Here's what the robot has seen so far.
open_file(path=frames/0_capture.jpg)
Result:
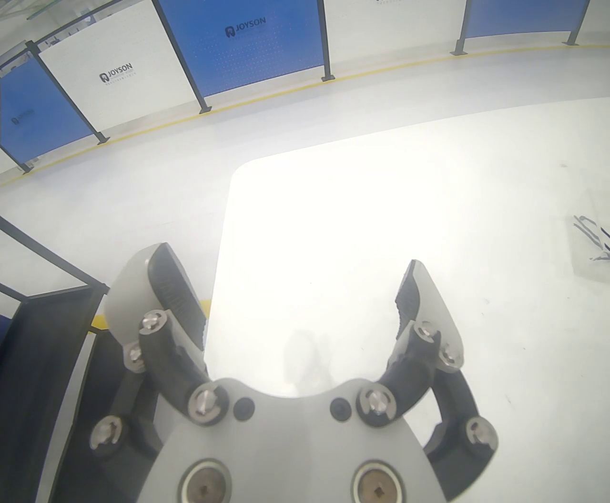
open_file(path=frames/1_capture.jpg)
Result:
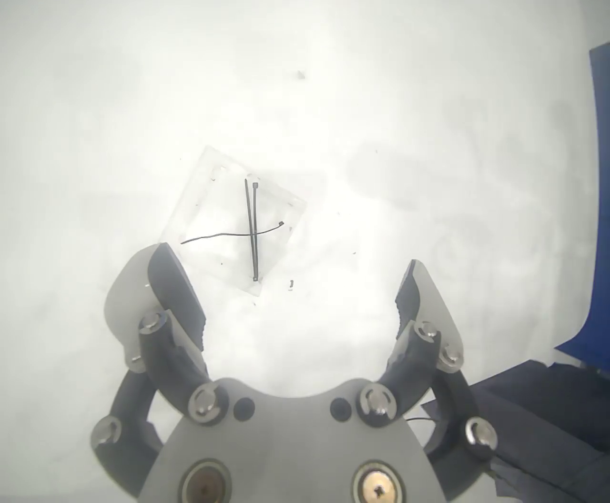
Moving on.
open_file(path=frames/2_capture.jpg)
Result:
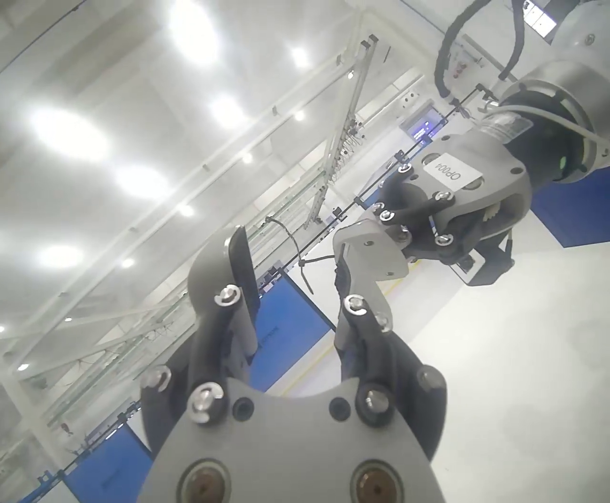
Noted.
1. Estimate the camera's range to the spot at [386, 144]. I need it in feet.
16.0 feet
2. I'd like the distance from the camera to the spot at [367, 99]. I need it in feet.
16.1 feet
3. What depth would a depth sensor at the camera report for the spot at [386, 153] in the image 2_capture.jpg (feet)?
16.1 feet
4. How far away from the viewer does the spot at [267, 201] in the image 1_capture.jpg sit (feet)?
0.8 feet
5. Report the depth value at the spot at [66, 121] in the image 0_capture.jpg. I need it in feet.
8.6 feet
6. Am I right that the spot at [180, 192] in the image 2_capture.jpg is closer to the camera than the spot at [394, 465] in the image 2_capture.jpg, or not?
no
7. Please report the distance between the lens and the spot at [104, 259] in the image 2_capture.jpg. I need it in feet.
14.8 feet
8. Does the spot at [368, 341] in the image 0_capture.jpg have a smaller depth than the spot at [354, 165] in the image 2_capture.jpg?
yes
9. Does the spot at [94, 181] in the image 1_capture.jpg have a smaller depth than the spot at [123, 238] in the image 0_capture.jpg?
yes
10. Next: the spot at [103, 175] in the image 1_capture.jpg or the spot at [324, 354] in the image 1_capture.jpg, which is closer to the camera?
the spot at [103, 175] in the image 1_capture.jpg
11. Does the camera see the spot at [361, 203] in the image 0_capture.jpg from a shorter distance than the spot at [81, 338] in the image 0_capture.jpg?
yes
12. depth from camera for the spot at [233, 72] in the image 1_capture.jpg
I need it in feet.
0.7 feet
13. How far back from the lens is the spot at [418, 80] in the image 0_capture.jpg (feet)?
6.9 feet
